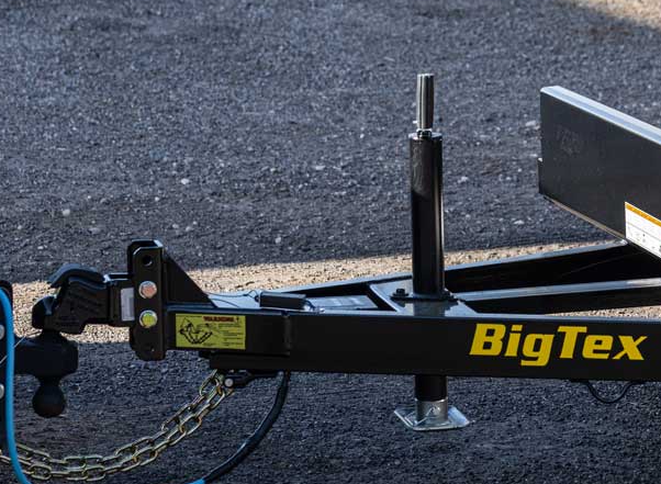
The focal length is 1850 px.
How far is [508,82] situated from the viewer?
8372mm

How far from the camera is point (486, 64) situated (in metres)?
8.72

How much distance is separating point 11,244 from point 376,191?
1413mm

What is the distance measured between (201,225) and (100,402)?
5.22 feet

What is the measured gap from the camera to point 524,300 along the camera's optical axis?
14.1ft

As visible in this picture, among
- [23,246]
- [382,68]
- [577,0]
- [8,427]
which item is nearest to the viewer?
[8,427]

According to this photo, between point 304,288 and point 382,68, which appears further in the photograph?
point 382,68

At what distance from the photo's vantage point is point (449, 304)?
4.06m

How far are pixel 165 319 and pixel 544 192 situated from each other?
130cm

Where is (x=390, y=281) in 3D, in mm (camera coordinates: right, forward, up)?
(137, 4273, -91)

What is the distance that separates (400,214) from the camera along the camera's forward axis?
20.9 ft

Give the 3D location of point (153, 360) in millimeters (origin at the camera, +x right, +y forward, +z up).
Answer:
(-376, 3914, -252)

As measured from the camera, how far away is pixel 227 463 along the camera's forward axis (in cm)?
414

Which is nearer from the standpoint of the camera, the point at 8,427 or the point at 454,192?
the point at 8,427

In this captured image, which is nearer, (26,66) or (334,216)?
(334,216)

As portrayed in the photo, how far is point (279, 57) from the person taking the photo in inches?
351

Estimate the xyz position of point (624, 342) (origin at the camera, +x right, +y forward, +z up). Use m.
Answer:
(0.61, 3.88, -0.21)

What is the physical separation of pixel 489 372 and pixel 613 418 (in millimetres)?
876

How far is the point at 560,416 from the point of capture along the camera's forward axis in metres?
4.68

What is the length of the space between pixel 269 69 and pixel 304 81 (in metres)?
0.31

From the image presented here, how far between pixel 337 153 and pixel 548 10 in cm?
313

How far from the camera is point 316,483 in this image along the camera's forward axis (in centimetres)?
422

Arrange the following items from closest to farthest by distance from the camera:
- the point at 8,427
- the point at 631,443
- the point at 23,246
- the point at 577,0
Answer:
the point at 8,427, the point at 631,443, the point at 23,246, the point at 577,0
